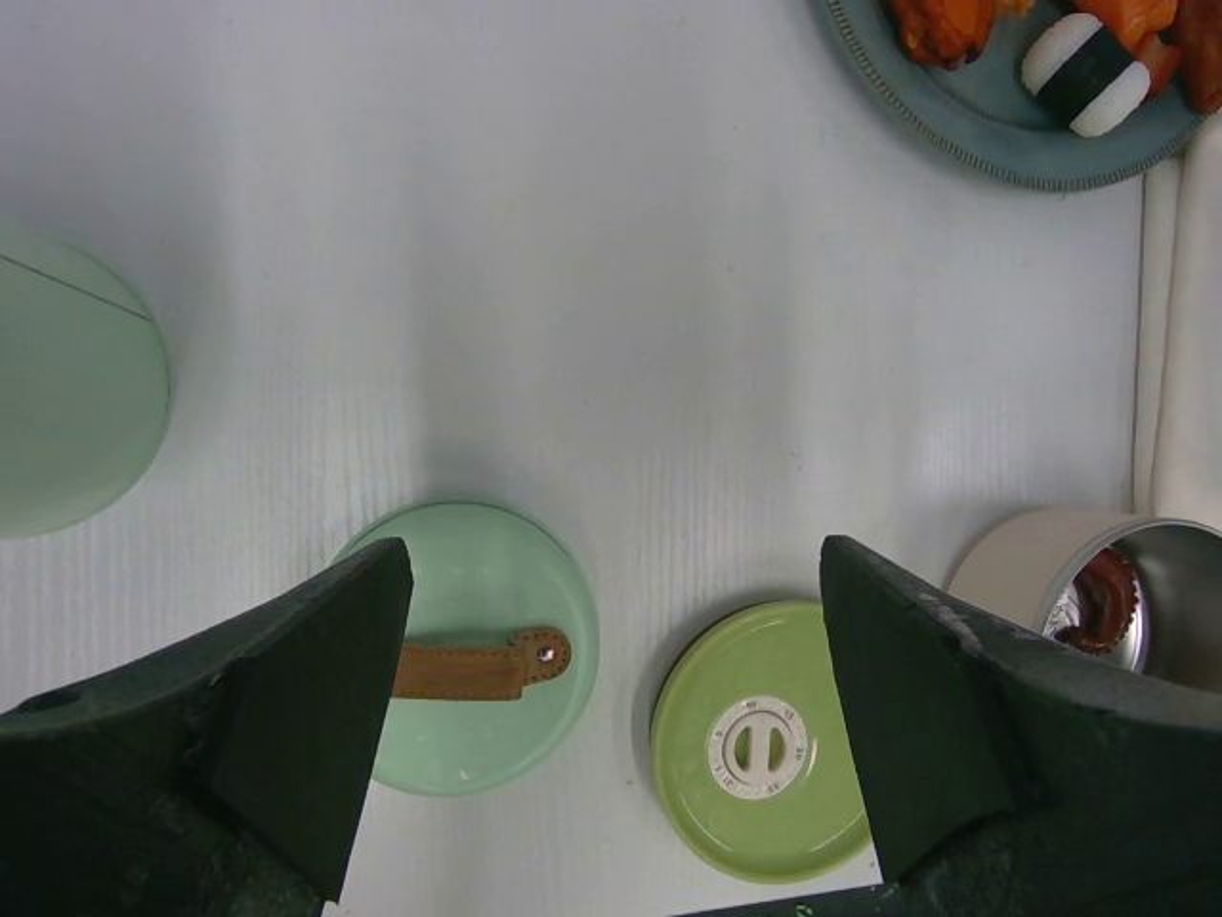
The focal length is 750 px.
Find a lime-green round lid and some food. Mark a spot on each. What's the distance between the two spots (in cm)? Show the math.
Lime-green round lid: pixel (753, 759), depth ≈ 30.0 cm
Food: pixel (1079, 71), depth ≈ 29.4 cm
Offset across the image ≈ 30.5 cm
Depth offset = 30.0 - 29.4 = 0.6 cm
Total distance = sqrt(offset across the image^2 + depth offset^2) = sqrt(30.5^2 + 0.6^2) = 30.5 cm
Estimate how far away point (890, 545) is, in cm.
32.2
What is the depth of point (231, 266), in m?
0.27
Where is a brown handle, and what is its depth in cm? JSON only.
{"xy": [434, 673], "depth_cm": 25.1}
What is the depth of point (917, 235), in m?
0.32
